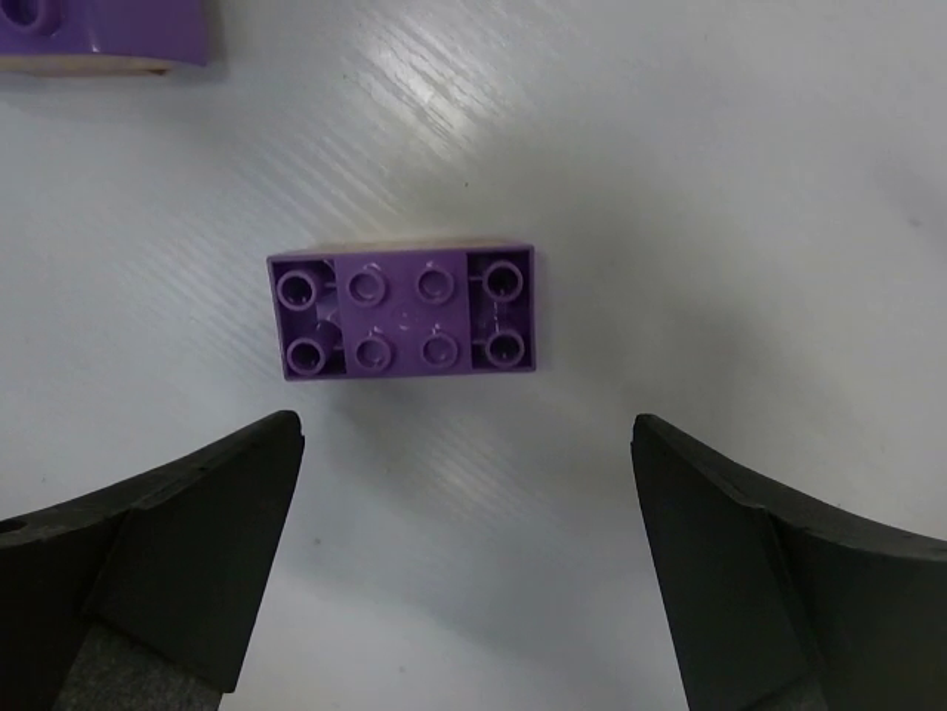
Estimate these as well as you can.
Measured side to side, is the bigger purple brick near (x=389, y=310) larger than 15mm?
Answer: yep
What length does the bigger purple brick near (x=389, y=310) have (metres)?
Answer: about 0.061m
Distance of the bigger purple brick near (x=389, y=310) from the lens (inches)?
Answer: about 5.4in
